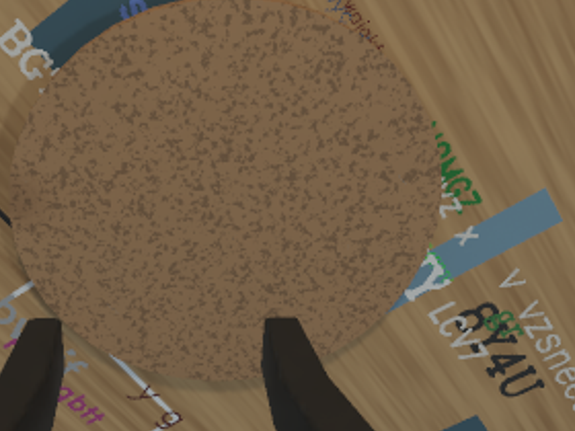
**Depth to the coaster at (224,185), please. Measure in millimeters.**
157 mm

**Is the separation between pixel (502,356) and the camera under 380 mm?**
yes

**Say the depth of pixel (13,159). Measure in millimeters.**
146 mm

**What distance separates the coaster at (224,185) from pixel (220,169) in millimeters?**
4 mm

